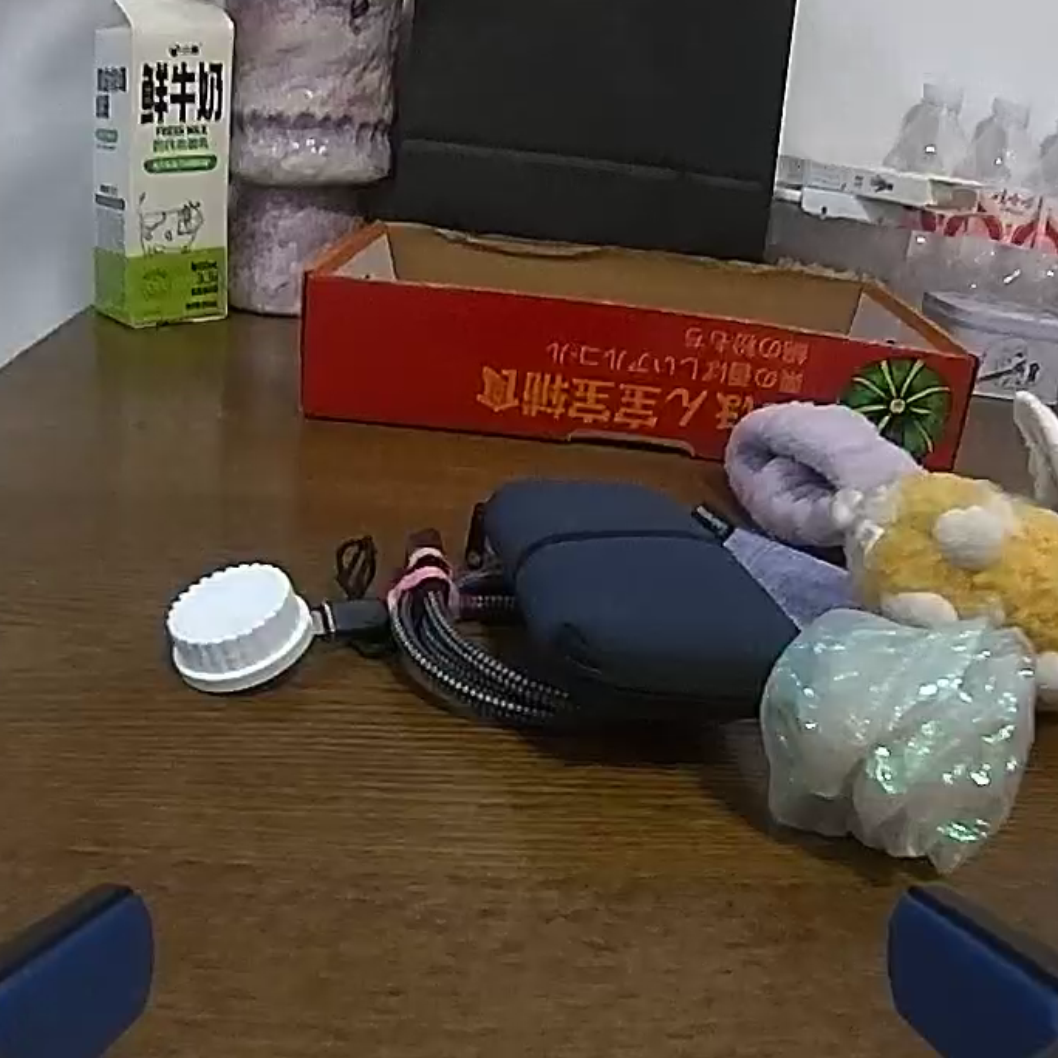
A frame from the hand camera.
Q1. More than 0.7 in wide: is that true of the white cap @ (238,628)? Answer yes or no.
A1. yes

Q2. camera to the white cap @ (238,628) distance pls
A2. 0.307 m

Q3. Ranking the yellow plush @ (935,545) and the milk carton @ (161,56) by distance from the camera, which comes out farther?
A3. the milk carton

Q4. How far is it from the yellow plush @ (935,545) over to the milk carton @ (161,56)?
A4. 0.564 m

